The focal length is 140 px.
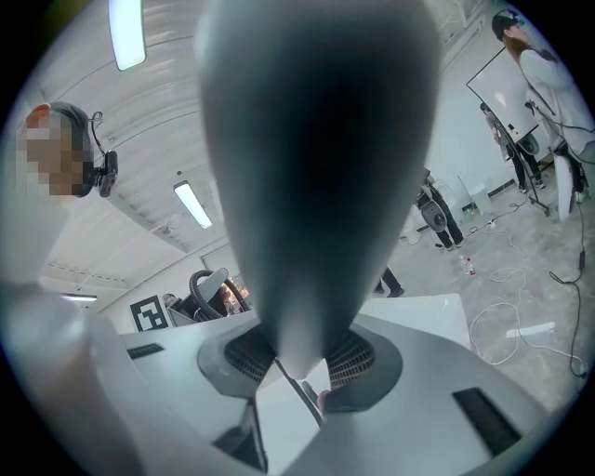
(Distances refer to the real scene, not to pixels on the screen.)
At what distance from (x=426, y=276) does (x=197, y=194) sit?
371.3 centimetres

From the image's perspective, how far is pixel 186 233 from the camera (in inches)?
95.71

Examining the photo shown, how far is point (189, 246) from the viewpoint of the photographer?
9.132 feet

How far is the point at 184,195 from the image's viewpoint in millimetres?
1368

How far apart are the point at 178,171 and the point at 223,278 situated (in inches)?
77.57

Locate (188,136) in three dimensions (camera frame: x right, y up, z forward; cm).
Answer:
(-122.2, 111.5, 104.8)

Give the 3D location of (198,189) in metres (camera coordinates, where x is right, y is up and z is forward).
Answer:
(-1.578, 0.770, 1.785)

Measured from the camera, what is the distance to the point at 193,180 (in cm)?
160.6

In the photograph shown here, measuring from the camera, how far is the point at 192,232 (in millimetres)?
2565

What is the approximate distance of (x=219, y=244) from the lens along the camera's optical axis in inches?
127.79

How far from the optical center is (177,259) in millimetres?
2634

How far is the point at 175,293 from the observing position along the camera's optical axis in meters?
2.480

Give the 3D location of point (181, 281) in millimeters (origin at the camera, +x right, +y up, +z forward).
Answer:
(-2829, -990, 2628)

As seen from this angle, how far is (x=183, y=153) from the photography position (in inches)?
46.47

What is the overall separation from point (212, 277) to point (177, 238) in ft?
10.384

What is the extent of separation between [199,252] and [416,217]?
5.546m
